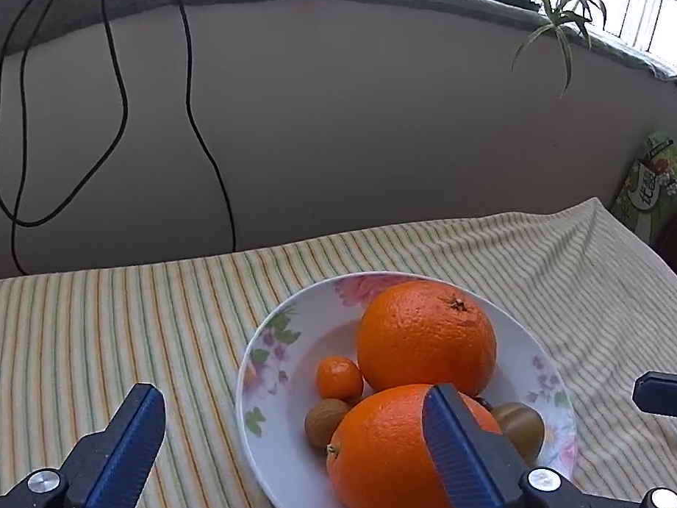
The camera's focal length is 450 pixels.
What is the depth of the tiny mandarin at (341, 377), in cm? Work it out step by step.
Physical size ≈ 2.4 cm
Endpoints: (315, 374), (363, 380)
Size in the image = √((363 - 315)² + (380 - 374)²) = 48 px
Distance from the camera = focal length · physical size / size in the image = 450 · 2.4 / 48 = 22.5 cm
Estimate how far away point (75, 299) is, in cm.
26.5
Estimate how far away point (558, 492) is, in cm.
6.5
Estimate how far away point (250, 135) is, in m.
0.422
